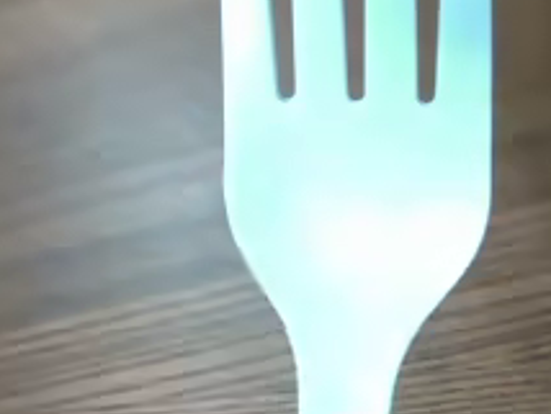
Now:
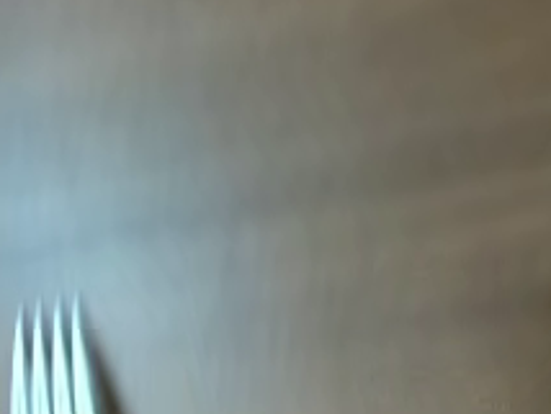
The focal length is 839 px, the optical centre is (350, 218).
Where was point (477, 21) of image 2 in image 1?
out of view
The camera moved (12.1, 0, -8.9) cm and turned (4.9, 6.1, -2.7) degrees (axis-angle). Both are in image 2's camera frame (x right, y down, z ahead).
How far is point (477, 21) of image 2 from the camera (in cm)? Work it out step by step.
In image 1: out of view, so can't triangulate
Depth by eye ≈ 24.3 cm
